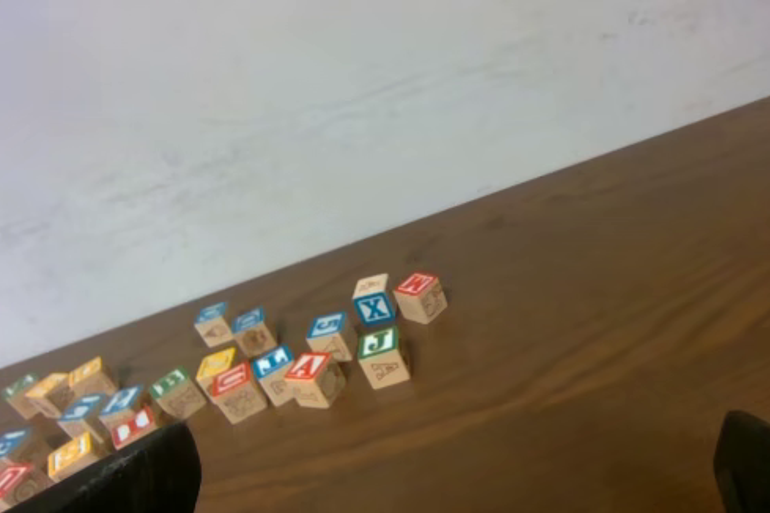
From the image, the width of the block near [317, 380] is estimated at 38 mm.
